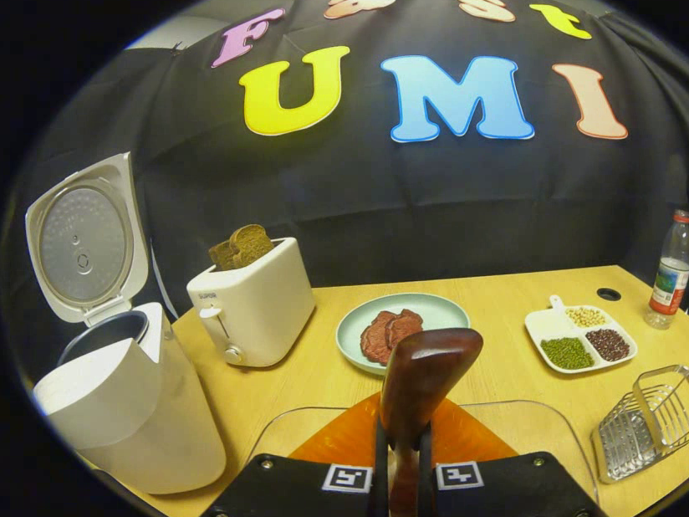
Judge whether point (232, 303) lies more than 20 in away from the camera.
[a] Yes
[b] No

b

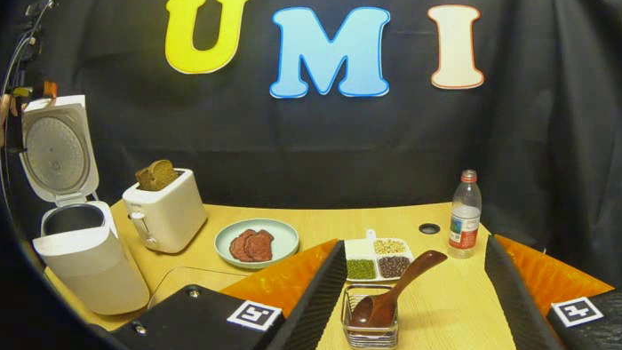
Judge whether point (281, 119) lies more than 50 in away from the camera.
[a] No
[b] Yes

a

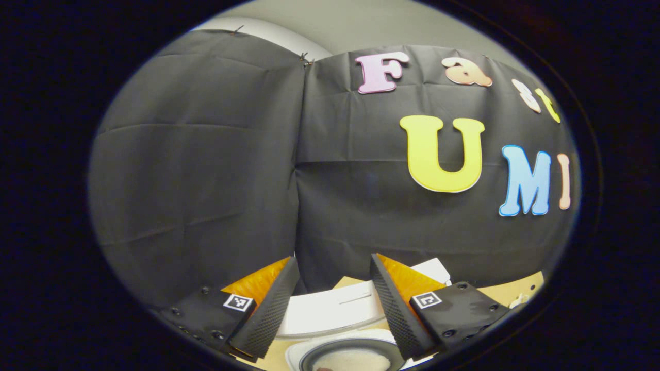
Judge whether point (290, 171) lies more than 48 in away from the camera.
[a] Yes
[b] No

b

